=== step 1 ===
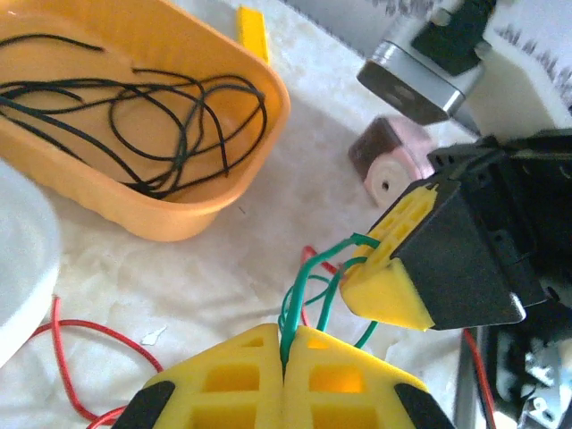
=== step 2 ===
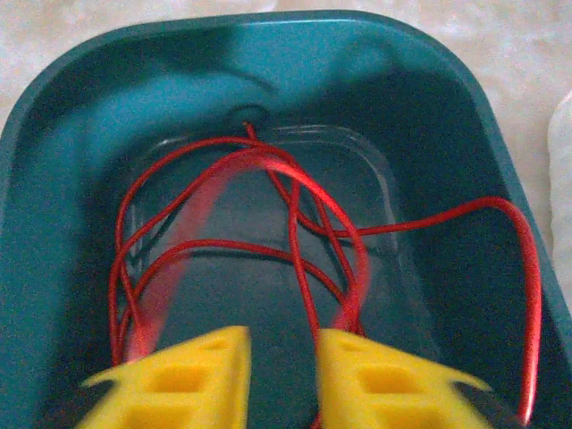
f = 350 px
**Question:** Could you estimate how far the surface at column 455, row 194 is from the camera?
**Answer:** Approximately 13.5 cm

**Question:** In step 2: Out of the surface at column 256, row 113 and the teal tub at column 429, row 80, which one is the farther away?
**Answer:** The surface at column 256, row 113

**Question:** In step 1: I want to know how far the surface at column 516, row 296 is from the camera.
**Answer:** Approximately 13.8 cm

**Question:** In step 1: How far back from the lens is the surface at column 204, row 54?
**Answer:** Approximately 28.0 cm

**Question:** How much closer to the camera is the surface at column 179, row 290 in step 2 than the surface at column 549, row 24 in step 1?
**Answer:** 26.9 cm

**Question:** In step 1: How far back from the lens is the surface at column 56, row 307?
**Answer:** Approximately 18.9 cm

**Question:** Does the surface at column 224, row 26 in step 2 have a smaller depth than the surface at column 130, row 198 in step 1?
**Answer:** Yes

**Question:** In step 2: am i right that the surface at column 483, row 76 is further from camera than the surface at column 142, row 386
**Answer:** Yes

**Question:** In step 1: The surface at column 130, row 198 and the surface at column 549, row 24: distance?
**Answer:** Approximately 52.9 cm

